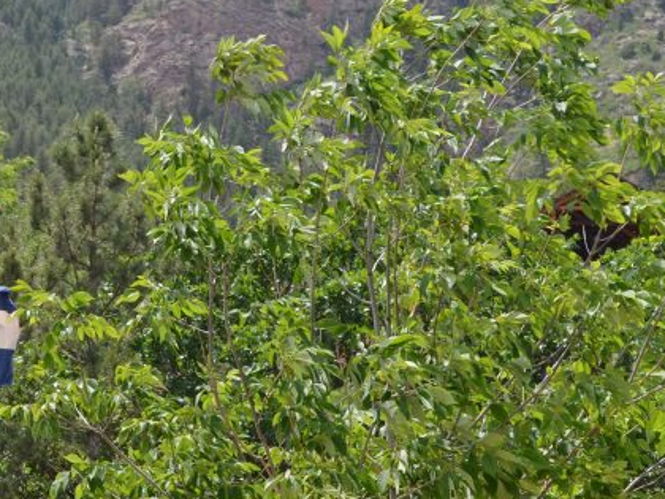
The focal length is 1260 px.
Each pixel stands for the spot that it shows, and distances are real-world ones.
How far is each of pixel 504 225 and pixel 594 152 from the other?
1.32 metres

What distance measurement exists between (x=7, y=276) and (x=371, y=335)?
902 centimetres

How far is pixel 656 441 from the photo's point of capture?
9.53 meters

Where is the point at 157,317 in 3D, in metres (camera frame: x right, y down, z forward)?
(-1.21, 0.47, 8.65)

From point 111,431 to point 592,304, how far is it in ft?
28.6

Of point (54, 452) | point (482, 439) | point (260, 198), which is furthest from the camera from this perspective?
point (54, 452)

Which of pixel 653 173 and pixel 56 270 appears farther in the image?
pixel 56 270

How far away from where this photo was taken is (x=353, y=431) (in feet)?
25.9

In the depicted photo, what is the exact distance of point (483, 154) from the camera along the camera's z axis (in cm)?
908

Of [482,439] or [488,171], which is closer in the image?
[482,439]

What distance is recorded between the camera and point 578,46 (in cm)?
911

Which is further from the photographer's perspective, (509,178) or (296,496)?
(509,178)

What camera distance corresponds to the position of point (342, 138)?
30.3 ft

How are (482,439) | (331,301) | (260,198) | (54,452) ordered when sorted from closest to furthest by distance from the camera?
1. (482,439)
2. (260,198)
3. (54,452)
4. (331,301)

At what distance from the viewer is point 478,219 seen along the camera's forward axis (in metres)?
8.33

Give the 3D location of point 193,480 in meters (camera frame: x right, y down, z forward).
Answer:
(-0.93, 1.54, 8.34)

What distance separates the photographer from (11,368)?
33.7ft

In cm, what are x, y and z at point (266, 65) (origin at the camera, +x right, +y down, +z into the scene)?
(-47, -130, 891)

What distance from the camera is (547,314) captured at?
8493 mm

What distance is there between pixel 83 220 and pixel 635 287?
38.9 feet

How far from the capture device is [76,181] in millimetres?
19168

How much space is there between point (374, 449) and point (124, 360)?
8.67 meters

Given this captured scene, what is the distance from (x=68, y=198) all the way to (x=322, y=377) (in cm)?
1172
